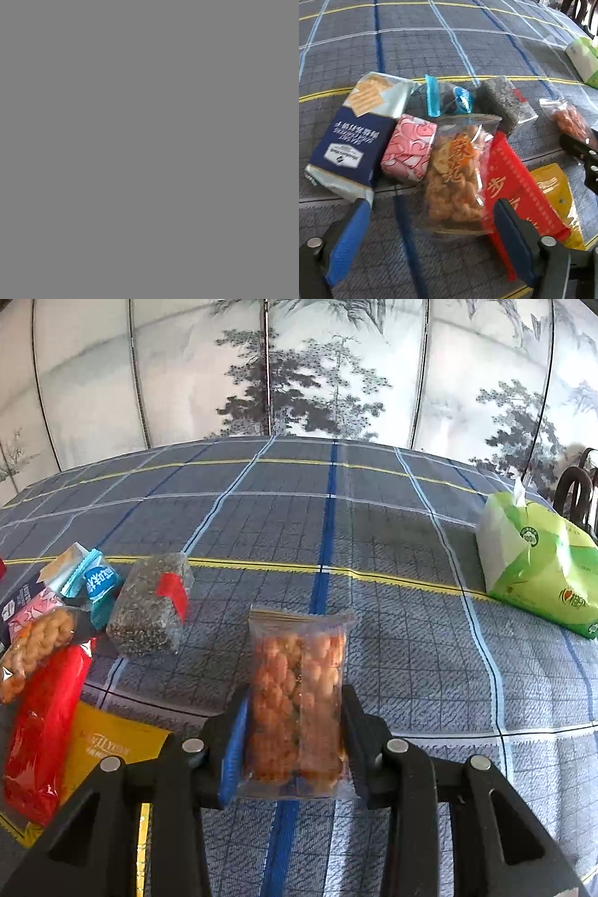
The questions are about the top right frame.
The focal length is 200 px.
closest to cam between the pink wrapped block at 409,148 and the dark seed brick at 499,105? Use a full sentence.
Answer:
Depth-wise, of the pink wrapped block at 409,148 and the dark seed brick at 499,105, the nearer is the pink wrapped block.
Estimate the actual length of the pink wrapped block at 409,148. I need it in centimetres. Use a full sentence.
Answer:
At its longest, the pink wrapped block at 409,148 measures roughly 5.0 centimetres.
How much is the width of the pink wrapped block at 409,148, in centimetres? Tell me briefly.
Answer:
The pink wrapped block at 409,148 measures 3.0 centimetres across.
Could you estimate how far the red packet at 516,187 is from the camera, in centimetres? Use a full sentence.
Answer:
In this image, the depth of the red packet at 516,187 is roughly 13.9 centimetres.
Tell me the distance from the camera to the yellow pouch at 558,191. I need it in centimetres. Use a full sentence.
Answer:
The camera depth at the yellow pouch at 558,191 is 15.3 centimetres.
